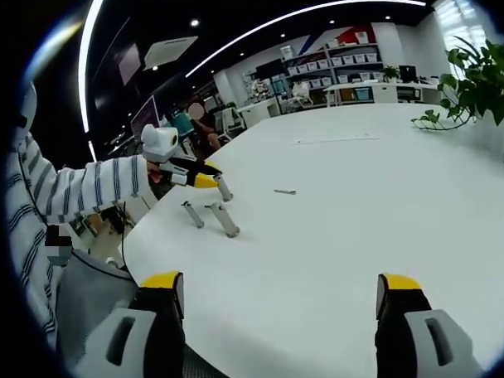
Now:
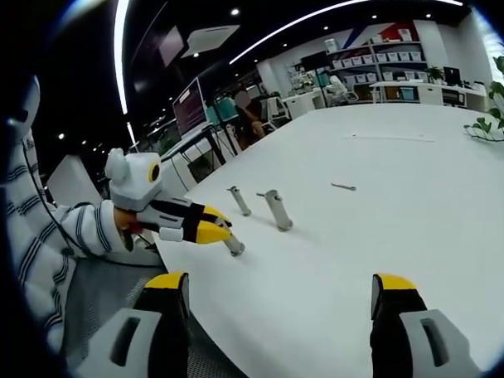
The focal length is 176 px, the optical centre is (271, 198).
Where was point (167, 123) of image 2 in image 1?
[127, 141]
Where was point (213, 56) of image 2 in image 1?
[170, 70]
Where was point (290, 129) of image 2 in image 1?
[241, 140]
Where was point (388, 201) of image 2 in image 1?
[327, 199]
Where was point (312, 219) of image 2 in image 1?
[257, 224]
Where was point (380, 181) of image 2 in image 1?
[320, 182]
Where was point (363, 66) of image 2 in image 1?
[318, 71]
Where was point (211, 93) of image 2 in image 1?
[169, 107]
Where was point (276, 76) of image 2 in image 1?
[232, 86]
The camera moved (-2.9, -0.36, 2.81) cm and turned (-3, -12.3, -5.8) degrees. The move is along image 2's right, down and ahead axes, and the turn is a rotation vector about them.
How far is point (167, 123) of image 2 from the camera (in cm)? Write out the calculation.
Match in image 1: (127, 141)
Lens distortion: too large to triangulate
Depth by eye: about 446.1 cm
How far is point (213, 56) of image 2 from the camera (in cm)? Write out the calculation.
Match in image 1: (170, 70)
Lens distortion: too large to triangulate
Depth by eye: about 332.5 cm
